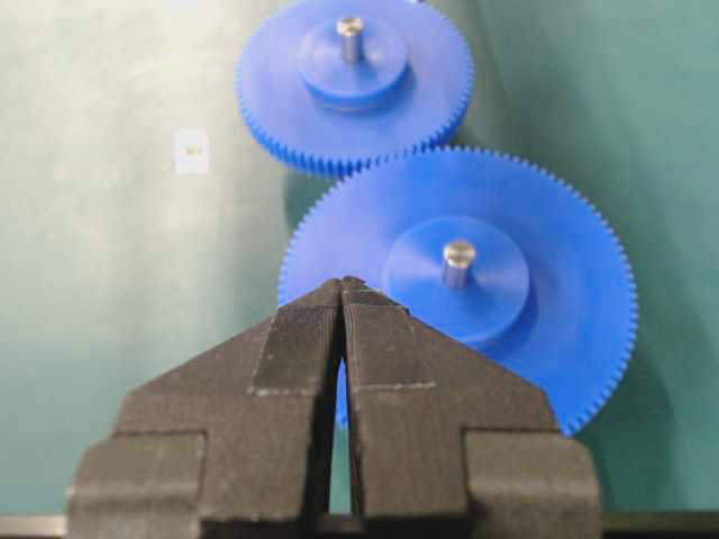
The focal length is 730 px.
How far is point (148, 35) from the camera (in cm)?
47.5
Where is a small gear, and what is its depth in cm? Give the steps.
Position in the image: (351, 84)
Edge pixels: (236, 88), (472, 88)
Apparent size = 472 - 236 = 236 px
True size ≈ 12.1 cm
Distance = focal length × true size / apparent size = 730 × 12.1 / 236 = 37.4 cm
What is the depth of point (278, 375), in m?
0.098
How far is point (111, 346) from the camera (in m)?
0.368
